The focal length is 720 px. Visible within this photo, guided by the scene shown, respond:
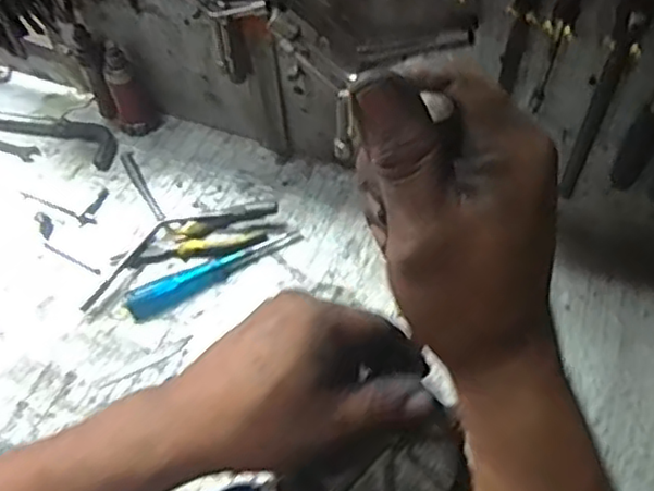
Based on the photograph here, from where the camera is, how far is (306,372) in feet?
1.248

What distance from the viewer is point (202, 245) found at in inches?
33.49

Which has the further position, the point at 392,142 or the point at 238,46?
the point at 238,46

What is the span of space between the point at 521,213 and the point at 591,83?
1.498 feet

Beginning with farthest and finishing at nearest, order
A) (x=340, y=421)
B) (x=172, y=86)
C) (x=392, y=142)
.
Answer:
(x=172, y=86) → (x=340, y=421) → (x=392, y=142)

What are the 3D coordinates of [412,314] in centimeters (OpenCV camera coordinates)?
(3.3, 2.5, 27.0)

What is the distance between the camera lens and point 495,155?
26.1 centimetres

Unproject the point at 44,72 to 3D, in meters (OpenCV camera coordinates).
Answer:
(-0.385, -0.242, 1.028)

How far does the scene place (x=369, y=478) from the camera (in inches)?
15.78

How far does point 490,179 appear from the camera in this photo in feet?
0.854

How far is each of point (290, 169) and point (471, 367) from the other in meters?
0.673

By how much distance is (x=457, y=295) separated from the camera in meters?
0.263

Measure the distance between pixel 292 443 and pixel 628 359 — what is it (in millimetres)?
500

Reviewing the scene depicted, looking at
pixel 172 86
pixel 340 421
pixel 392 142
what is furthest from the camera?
pixel 172 86

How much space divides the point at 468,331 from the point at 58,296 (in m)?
0.653

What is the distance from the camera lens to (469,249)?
0.256 metres

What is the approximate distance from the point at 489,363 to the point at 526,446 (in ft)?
0.125

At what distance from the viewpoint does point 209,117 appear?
3.222 feet

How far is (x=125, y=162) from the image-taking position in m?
0.933

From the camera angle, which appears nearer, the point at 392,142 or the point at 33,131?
the point at 392,142

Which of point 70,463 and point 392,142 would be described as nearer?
point 392,142

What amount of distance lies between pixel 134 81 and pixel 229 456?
67.7 centimetres

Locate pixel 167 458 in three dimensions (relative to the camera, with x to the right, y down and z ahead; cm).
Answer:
(-7.8, 10.5, 38.1)
